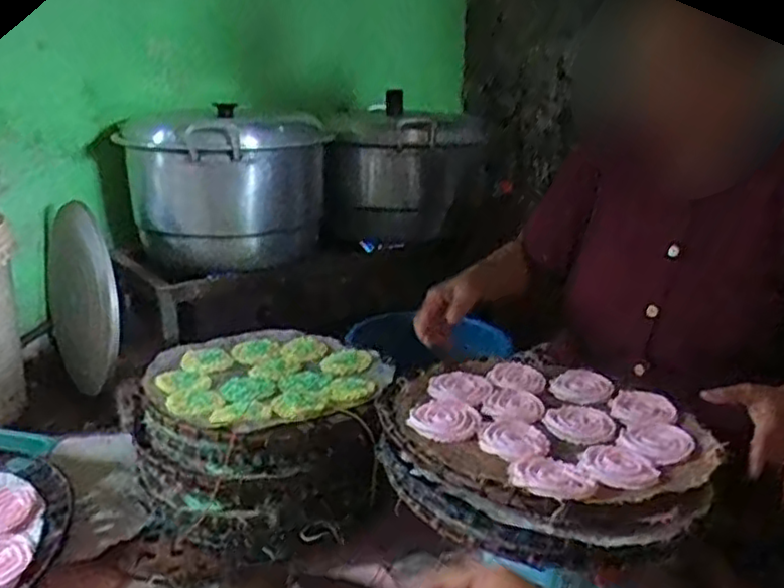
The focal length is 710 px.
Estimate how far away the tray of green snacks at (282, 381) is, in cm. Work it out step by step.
Edges: (147, 399), (379, 355)
Actual size ~ 36.8 cm
Size in pixels = sqrt((379 - 147)**2 + (399 - 355)**2) = 236 px
Depth = focal length * actual size / size in pixels = 710 * 36.8 / 236 = 110.7 cm
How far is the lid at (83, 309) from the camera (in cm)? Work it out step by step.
Edges: (74, 200), (92, 395)
Actual size ~ 38.4 cm
Size in pixels = sqrt((92 - 74)**2 + (395 - 200)**2) = 196 px
Depth = focal length * actual size / size in pixels = 710 * 38.4 / 196 = 139.1 cm
